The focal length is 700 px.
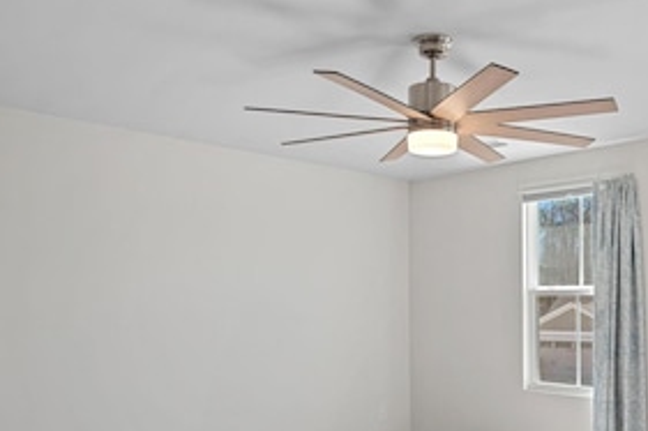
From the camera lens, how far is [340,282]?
5.96 m

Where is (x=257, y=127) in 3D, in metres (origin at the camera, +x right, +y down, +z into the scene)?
(-0.40, -0.54, 4.83)

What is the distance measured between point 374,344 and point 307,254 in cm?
104

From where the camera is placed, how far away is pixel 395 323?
6.28 meters

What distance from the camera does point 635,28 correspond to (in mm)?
2901

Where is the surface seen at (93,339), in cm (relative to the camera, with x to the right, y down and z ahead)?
(-144, 82, 475)

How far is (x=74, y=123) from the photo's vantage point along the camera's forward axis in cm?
485

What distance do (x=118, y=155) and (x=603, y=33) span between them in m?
3.23

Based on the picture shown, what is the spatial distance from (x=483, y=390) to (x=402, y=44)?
11.1ft

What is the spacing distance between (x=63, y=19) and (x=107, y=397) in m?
2.51

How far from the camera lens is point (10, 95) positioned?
4366mm

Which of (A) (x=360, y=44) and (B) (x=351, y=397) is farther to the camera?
(B) (x=351, y=397)

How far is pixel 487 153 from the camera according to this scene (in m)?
3.53

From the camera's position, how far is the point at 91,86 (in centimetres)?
413

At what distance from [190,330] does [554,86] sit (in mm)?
2993

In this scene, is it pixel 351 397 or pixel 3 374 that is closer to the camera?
pixel 3 374

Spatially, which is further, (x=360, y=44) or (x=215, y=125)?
(x=215, y=125)

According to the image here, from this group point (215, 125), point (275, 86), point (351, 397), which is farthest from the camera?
point (351, 397)

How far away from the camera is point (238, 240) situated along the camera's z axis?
17.8 ft

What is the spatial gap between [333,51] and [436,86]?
23.1 inches

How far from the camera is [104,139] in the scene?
494 centimetres

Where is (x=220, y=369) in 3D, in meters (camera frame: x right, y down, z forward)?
(-0.73, 1.14, 5.22)

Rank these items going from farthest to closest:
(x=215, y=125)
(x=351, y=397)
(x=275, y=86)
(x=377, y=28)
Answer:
(x=351, y=397), (x=215, y=125), (x=275, y=86), (x=377, y=28)
